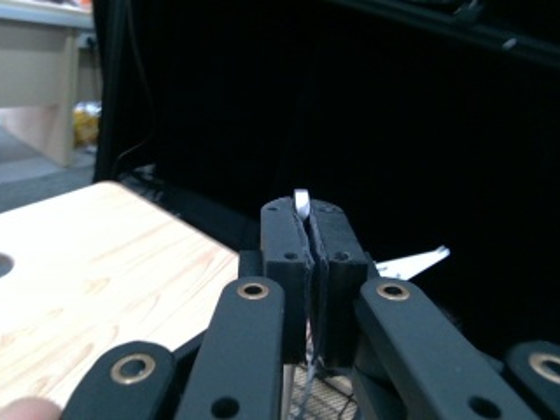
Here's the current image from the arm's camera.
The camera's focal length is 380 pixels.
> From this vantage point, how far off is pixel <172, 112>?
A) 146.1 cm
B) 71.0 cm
A) 146.1 cm
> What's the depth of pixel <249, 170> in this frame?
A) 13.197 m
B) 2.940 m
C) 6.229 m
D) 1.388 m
D) 1.388 m
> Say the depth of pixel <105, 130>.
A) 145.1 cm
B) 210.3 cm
A) 145.1 cm
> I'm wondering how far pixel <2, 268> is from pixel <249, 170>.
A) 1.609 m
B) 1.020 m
B) 1.020 m
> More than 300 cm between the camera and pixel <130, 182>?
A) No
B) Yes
A) No
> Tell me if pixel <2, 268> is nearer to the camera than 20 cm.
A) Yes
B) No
B) No
